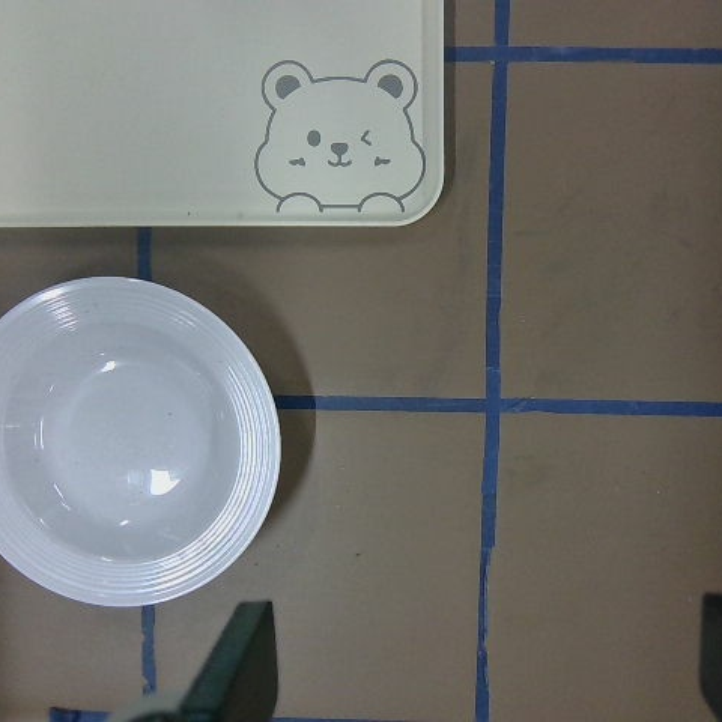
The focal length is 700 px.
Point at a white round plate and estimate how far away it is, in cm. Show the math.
Position in the image: (116, 444)
Opposite edges: (115, 279), (115, 605)
Span in the image = 605 − 279 = 326 px
True span ≈ 22.2 cm
Depth = focal length × true span ÷ span in the image = 700 × 22.2 ÷ 326 = 47.7 cm
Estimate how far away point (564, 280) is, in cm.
48.4
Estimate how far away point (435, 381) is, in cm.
49.2
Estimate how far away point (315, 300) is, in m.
0.488
